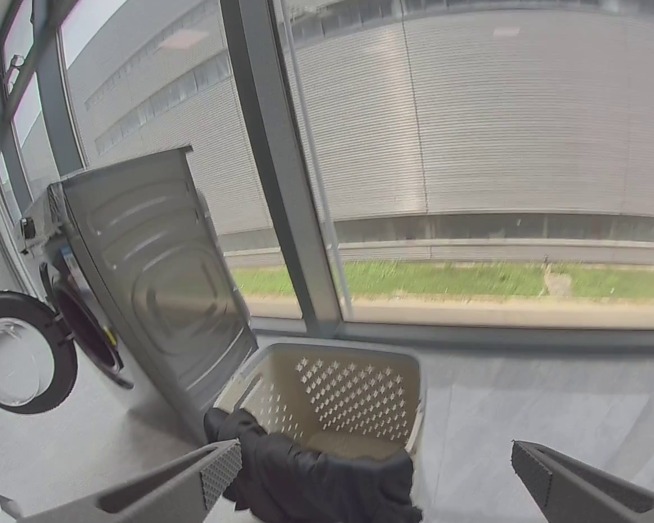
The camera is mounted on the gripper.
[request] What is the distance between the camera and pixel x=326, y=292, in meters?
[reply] Roughly 1.098 m from the viewpoint.
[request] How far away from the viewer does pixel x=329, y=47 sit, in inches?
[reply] It's roughly 30.5 in from the lens.
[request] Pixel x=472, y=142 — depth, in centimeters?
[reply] The depth is 72.2 cm.
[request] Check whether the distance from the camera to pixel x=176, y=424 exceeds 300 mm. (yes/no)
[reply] Yes
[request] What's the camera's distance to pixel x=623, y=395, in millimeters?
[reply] Estimated at 533 mm.
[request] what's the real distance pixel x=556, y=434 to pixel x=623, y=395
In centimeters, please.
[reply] I'd say 28.6 cm.
